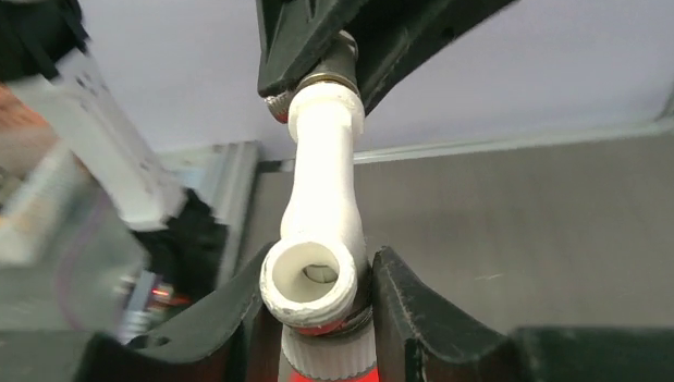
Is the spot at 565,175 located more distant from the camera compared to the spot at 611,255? yes
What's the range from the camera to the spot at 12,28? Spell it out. thirty-six centimetres
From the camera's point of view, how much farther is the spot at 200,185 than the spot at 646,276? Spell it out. twenty-five centimetres
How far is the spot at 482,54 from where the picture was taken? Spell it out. seventy-four centimetres
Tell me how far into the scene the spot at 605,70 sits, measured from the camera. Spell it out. seventy-six centimetres
